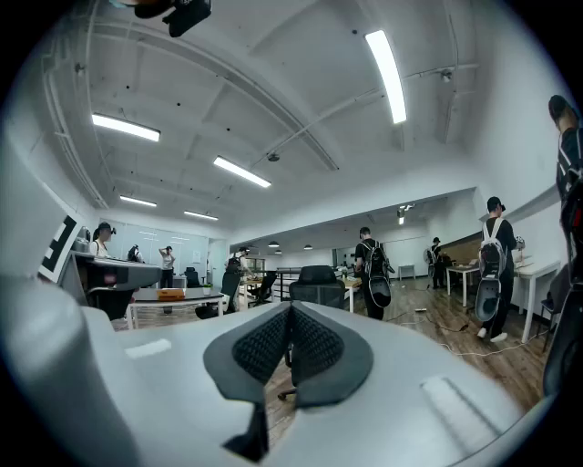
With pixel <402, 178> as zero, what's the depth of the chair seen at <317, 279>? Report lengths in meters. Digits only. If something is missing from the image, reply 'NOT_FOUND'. -0.93
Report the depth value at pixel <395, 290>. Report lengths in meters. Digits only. 4.20
